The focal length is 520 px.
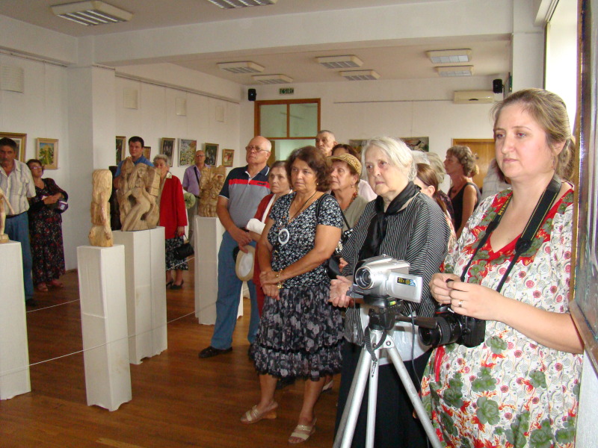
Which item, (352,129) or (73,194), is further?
(352,129)

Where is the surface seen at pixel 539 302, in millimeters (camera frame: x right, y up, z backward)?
(586, -191, -1261)

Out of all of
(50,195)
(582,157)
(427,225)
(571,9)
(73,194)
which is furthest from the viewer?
(73,194)

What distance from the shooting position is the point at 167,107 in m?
9.75

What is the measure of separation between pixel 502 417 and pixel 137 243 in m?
3.16

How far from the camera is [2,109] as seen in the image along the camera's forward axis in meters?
6.71

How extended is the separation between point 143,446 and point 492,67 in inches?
361

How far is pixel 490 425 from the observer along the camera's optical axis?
131 cm

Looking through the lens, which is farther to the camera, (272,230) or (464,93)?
(464,93)

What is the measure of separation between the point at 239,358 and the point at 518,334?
306 centimetres

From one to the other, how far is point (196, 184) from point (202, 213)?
131 inches

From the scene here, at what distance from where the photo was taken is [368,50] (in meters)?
8.27

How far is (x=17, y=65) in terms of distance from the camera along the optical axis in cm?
686

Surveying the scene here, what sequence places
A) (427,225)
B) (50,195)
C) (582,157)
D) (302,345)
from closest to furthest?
(582,157) < (427,225) < (302,345) < (50,195)

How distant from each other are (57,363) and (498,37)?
5.05m

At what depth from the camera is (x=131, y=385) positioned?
3471 mm

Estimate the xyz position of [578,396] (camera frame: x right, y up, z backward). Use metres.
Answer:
(0.67, -0.41, -1.23)

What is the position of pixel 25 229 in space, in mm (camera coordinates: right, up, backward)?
(-2966, -61, -5594)

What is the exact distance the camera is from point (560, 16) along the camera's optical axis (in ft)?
14.2

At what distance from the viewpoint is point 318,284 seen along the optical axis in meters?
2.86

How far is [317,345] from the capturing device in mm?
2820

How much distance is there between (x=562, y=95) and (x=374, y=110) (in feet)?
23.2

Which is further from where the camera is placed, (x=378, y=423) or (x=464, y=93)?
(x=464, y=93)
